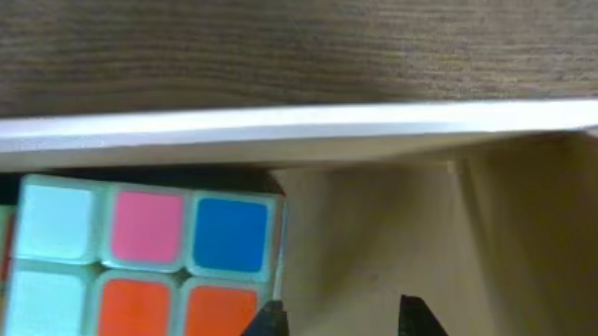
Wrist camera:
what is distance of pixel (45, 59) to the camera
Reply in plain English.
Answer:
It's roughly 16.8 cm from the lens.
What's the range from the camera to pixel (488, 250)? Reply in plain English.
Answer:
The camera is 15.5 cm from pixel (488, 250).
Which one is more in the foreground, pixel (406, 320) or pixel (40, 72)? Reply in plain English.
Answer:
It's pixel (406, 320).
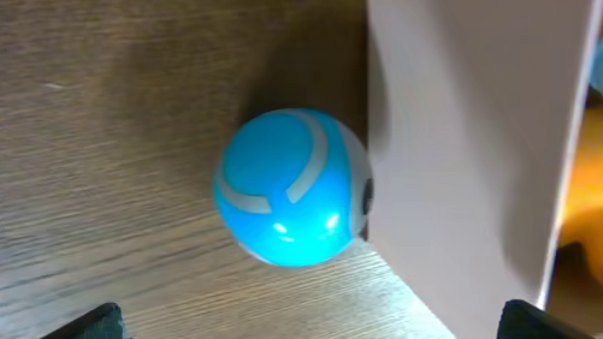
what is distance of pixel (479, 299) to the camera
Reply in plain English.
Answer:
It's roughly 12.8 cm from the lens.
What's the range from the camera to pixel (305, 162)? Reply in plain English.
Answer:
The camera is 12.8 cm from pixel (305, 162).
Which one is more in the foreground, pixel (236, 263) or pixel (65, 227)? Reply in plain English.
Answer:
It's pixel (65, 227).
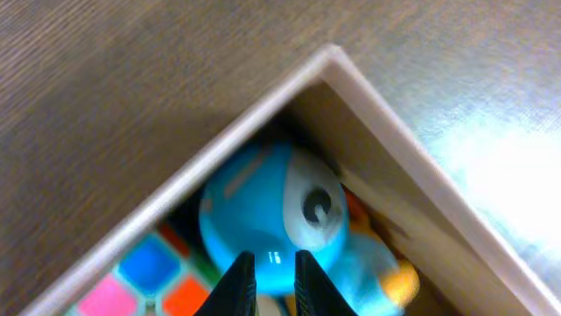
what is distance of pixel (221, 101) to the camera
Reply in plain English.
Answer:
It's roughly 16.4 cm from the lens.
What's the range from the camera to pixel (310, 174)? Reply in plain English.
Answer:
The camera is 10.2 cm from pixel (310, 174).
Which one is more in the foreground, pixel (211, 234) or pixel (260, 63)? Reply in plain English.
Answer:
It's pixel (211, 234).
